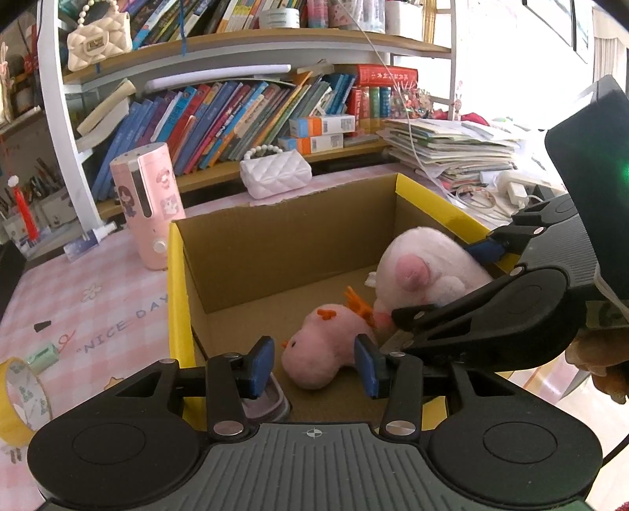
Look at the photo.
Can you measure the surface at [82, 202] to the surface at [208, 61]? 399 mm
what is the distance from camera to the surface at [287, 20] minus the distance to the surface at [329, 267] It's 76 mm farther away.
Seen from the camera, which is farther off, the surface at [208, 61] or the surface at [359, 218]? The surface at [208, 61] is the more distant one.
